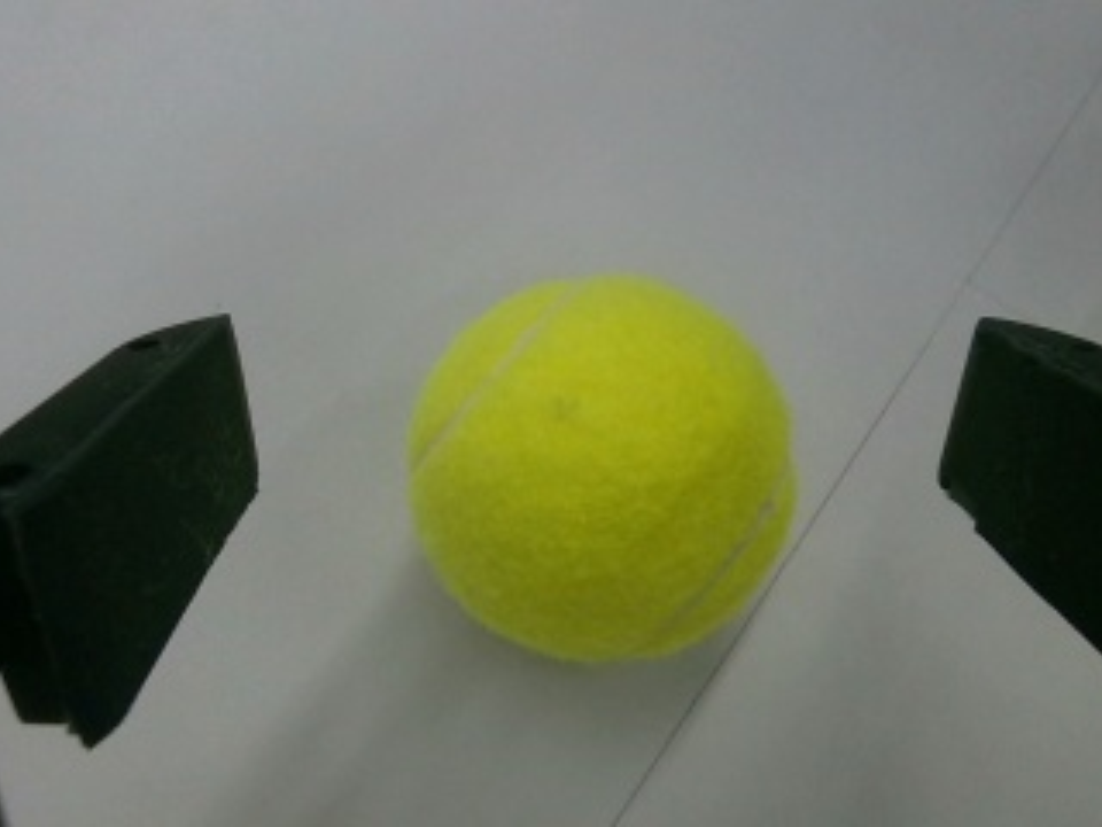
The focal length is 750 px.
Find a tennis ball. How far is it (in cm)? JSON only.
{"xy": [604, 470], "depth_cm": 10.0}
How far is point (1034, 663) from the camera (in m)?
0.157
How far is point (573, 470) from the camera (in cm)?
10.1
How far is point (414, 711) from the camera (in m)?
0.141
